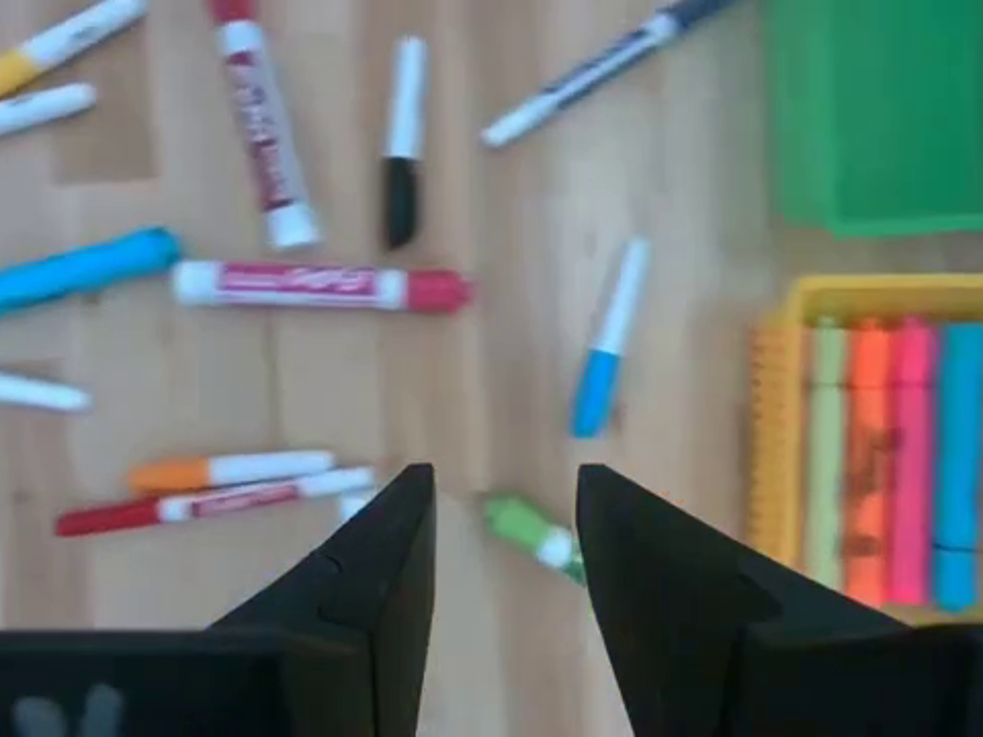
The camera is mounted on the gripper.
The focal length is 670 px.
<question>Is it the green-capped marker at pixel <529, 535> or the yellow bin at pixel <891, 441> that's closer to the gripper fingers?</question>
<answer>the green-capped marker</answer>
